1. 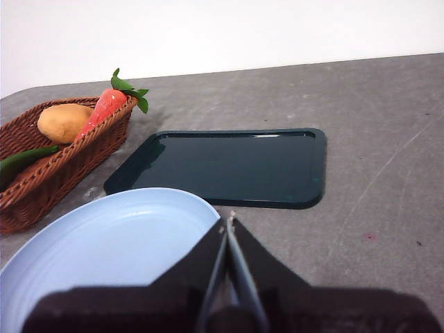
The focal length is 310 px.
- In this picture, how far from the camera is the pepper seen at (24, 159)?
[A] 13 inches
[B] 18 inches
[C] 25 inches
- B
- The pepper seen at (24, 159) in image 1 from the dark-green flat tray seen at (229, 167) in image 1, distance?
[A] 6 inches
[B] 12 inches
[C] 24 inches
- B
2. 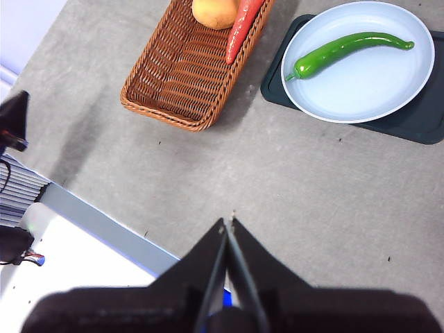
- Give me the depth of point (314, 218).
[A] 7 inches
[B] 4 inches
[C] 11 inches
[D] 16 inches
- D
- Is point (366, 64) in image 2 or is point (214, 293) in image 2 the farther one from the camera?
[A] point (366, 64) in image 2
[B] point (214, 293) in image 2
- A
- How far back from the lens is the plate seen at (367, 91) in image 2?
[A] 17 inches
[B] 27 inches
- A
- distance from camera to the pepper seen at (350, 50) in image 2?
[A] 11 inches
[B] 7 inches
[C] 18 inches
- C
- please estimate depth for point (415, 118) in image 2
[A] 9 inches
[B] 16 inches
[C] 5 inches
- B
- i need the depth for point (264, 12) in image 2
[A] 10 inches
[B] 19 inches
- B
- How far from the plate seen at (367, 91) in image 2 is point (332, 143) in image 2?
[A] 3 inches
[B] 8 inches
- A
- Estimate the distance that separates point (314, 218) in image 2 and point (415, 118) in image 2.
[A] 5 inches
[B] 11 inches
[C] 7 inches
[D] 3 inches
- C
